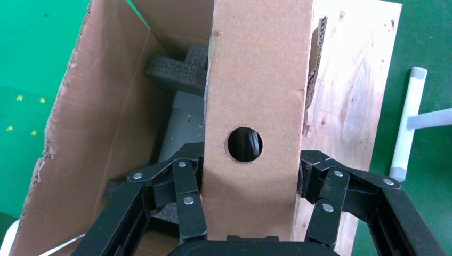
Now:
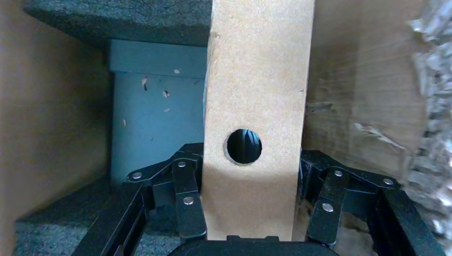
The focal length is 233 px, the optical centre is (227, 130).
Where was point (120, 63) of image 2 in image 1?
[178, 103]
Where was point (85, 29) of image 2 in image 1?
[166, 84]
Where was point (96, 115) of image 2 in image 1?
[153, 131]
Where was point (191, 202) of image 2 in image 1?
on the gripper
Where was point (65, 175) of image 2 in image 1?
[131, 163]
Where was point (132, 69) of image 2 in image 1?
[185, 108]
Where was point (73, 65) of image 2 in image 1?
[151, 100]
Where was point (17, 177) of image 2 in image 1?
[115, 156]
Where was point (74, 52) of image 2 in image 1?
[154, 93]
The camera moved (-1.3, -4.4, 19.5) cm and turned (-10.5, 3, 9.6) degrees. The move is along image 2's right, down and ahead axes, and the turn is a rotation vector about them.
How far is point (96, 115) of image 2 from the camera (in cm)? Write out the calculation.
Same point in image 1: (153, 131)
Lens distortion: small
Without the rotation = (153, 131) rotated by (10.5, -3, -9.6) degrees = (136, 102)
Disparity in x = 136 − 96 = 40 px
Pixels from centre = 136 − 227 = -91 px
Depth = (focal length × move right − pixels from centre × move ahead) ÷ disparity = (233 × (-1.3) − (-91) × 19.5) ÷ 40 = (-302.9 − (-1774.5)) ÷ 40 = 1471.6 ÷ 40 = 36.8 cm
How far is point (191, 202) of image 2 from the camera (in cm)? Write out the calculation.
Same point in image 1: it moves with the camera, so can't triangulate
Estimated depth ≈ 8.9 cm
